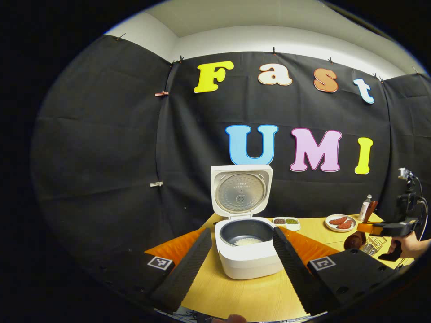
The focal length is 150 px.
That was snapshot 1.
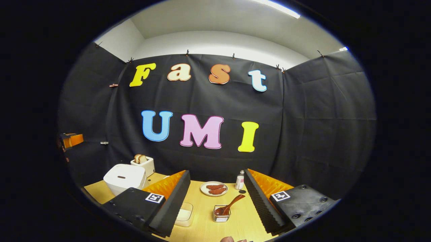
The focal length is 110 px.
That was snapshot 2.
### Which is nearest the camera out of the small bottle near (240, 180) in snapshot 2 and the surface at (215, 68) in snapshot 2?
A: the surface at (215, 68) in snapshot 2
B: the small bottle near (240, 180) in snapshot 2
B

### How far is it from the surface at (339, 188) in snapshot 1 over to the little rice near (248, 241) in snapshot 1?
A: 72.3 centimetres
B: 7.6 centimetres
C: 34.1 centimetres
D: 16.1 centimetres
A

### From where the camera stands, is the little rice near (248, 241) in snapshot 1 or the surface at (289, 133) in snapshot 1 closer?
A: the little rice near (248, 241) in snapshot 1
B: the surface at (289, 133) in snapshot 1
A

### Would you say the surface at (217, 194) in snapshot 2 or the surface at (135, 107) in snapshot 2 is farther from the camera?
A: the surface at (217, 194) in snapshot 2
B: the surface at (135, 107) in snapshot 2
B

